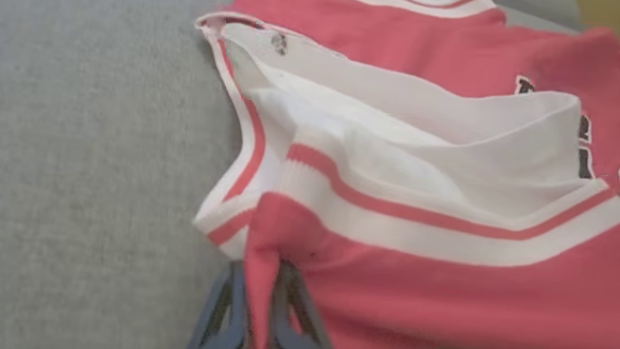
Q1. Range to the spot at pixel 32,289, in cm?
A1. Around 11.6 centimetres

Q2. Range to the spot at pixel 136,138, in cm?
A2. Around 16.0 centimetres

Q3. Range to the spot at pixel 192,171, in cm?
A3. Around 15.9 centimetres

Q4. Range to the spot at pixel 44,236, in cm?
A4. Around 12.6 centimetres

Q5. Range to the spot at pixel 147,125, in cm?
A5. Around 16.6 centimetres

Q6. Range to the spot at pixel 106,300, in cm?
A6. Around 12.2 centimetres

